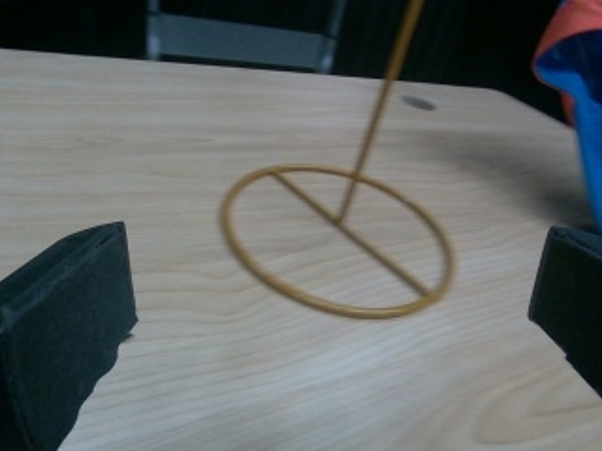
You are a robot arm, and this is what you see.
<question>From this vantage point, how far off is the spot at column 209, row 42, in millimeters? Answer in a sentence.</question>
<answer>From the viewpoint of this photo, the spot at column 209, row 42 is 1669 millimeters away.</answer>
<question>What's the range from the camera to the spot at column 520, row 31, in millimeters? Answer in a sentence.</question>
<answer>The spot at column 520, row 31 lies at roughly 1385 millimeters from the camera.</answer>
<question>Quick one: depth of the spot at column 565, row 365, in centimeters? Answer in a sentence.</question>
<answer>The camera is separated from the spot at column 565, row 365 by 22.5 centimeters.</answer>
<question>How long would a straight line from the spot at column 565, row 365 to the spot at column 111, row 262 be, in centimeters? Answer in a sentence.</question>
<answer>The real-world distance between the spot at column 565, row 365 and the spot at column 111, row 262 is approximately 24.4 centimeters.</answer>
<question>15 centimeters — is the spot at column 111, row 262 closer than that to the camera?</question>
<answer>yes</answer>
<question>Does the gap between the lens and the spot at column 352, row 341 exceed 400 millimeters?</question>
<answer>no</answer>
